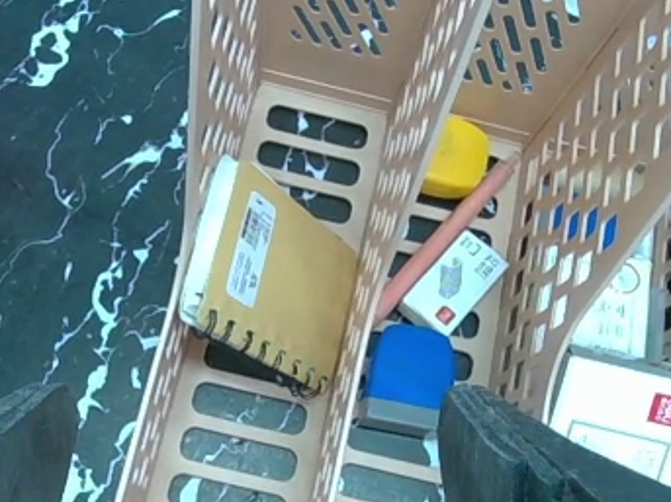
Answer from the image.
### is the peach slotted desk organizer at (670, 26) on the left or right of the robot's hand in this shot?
right

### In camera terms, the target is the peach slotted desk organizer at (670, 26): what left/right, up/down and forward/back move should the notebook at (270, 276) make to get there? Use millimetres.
right by 149 / up by 89 / back by 72

